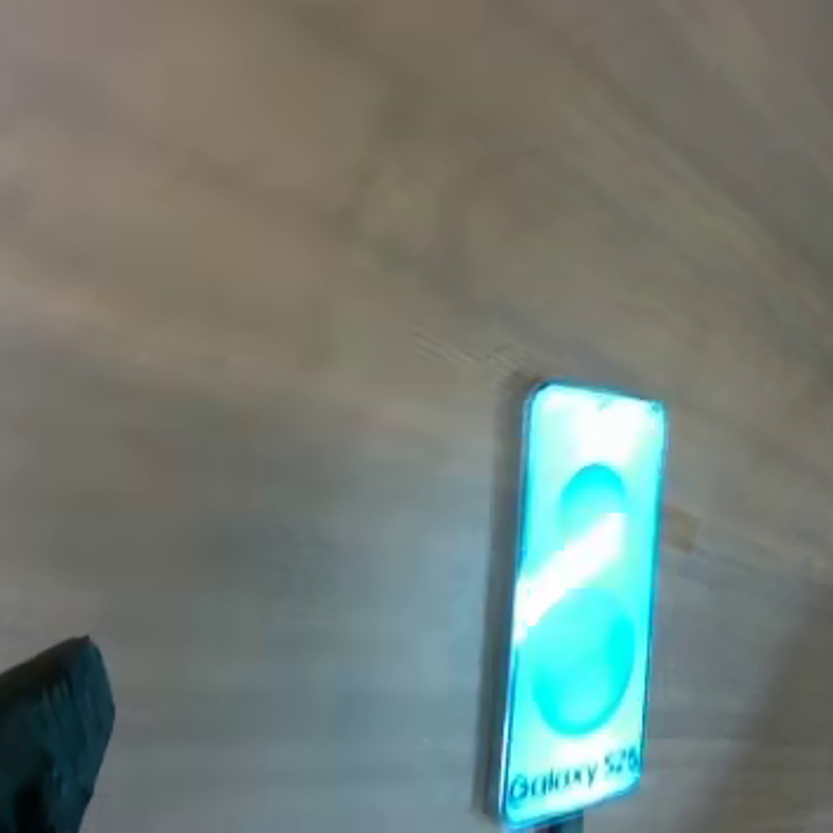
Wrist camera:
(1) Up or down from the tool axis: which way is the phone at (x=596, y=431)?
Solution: down
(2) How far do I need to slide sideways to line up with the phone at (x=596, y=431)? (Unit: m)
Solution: 0.038 metres right
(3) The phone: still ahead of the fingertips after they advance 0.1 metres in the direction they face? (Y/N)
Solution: Y
